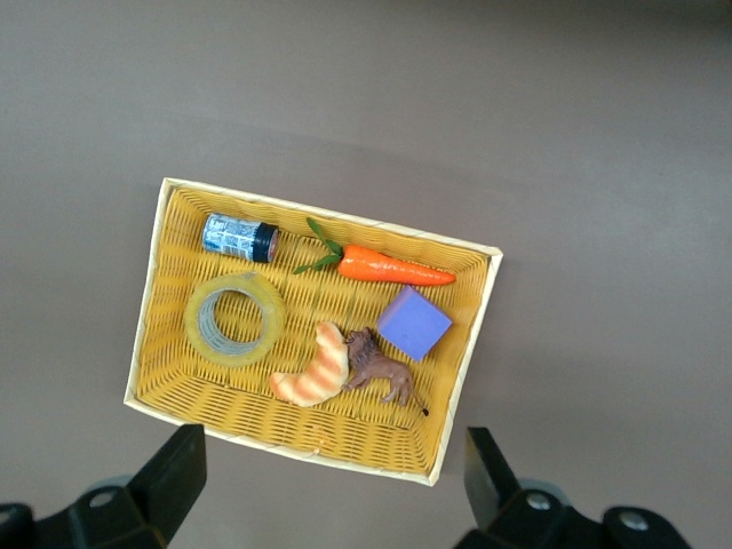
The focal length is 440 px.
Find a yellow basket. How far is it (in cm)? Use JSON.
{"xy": [351, 431], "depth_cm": 55.9}
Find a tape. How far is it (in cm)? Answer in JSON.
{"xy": [220, 349], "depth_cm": 53.2}
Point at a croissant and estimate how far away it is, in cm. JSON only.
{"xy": [318, 383], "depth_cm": 53.9}
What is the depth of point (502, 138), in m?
0.539
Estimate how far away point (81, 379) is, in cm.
58.8
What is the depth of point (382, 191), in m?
0.549
